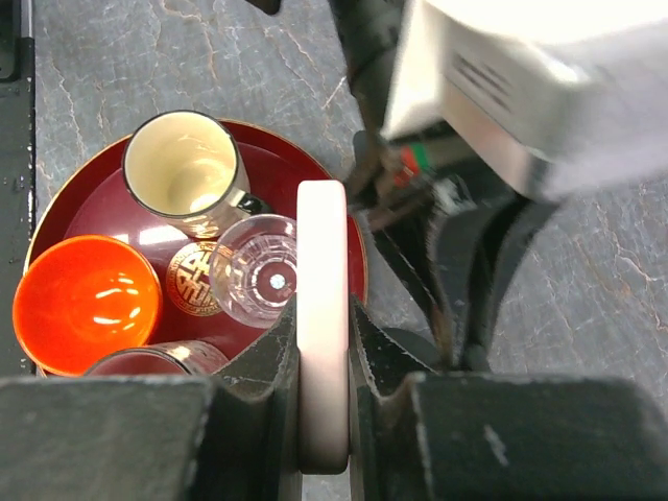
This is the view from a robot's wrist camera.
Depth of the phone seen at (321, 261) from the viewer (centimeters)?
9.6 centimeters.
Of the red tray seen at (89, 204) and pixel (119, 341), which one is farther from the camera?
The red tray seen at (89, 204).
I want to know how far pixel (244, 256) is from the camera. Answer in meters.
0.348 meters.
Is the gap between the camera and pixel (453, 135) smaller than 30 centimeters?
Yes.
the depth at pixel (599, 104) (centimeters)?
6.2 centimeters.
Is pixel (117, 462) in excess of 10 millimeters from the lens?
Yes.
